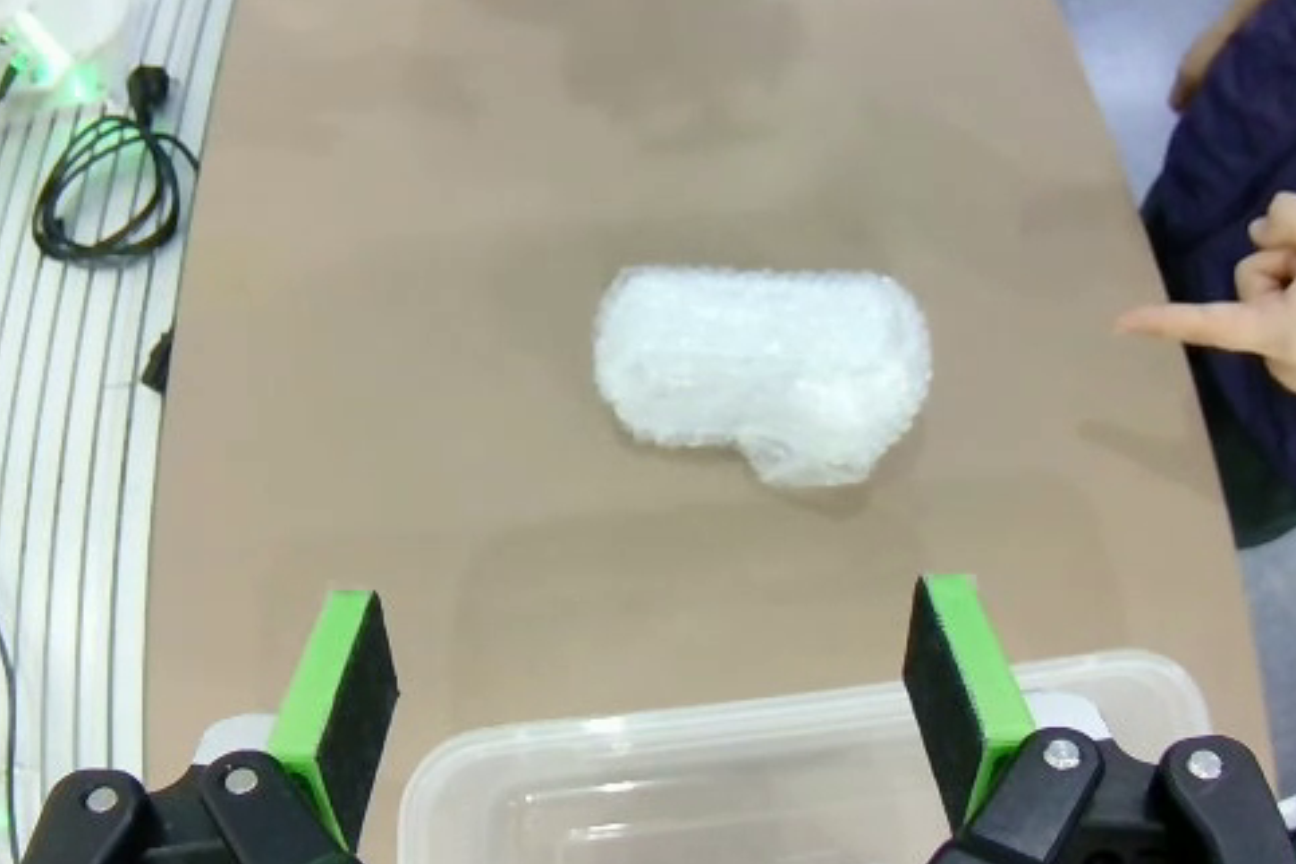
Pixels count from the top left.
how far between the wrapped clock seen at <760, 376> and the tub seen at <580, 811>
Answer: approx. 8.9 inches
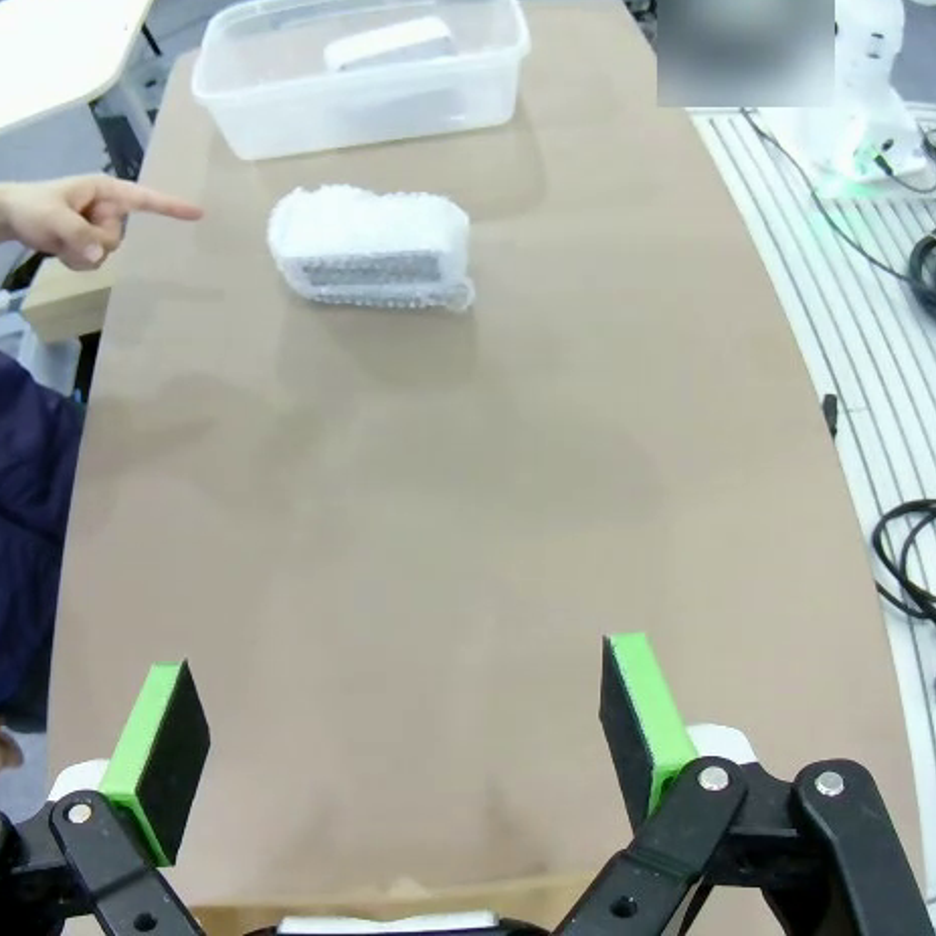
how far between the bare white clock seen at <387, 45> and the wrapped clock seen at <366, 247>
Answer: approx. 11.6 inches
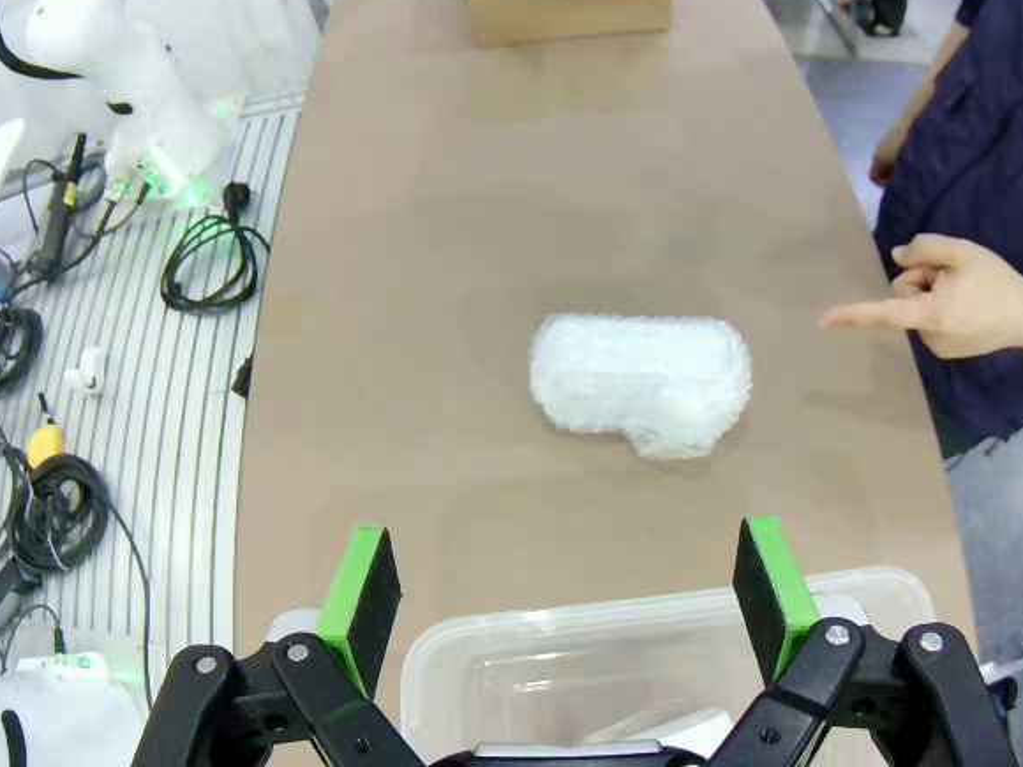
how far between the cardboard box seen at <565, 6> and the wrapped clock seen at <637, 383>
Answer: approx. 19.2 inches
